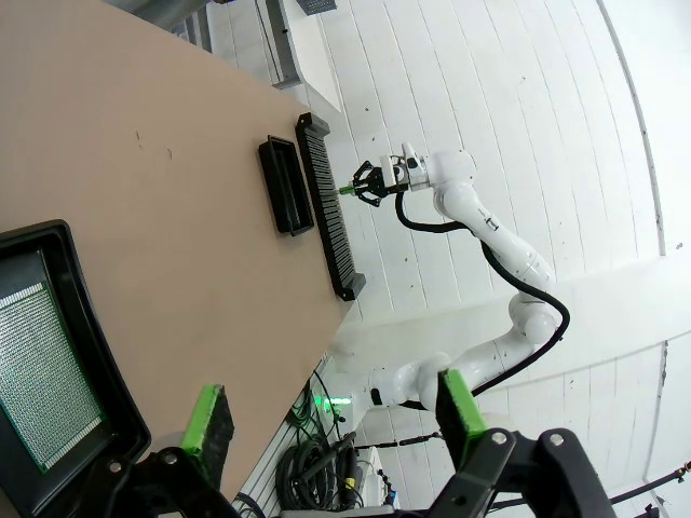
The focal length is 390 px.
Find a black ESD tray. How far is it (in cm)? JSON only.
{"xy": [284, 191], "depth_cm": 68.5}
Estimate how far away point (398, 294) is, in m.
2.131
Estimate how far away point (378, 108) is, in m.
2.030
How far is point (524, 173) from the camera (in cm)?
194.0
